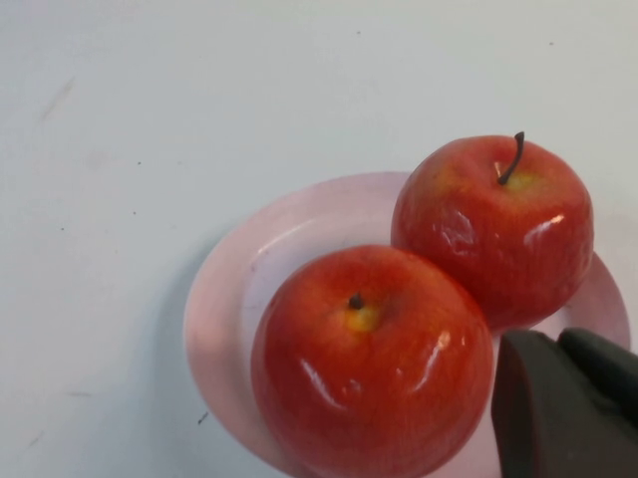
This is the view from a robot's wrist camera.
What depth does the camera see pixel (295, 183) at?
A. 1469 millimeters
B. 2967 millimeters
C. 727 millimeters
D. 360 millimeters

D. 360 millimeters

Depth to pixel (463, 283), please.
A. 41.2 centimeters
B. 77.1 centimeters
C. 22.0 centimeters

C. 22.0 centimeters

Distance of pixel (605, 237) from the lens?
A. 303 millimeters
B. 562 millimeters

A. 303 millimeters

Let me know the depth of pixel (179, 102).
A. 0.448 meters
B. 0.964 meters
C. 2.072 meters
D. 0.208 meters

A. 0.448 meters

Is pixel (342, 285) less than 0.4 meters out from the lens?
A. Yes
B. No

A. Yes

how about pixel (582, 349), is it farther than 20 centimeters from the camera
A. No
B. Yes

A. No

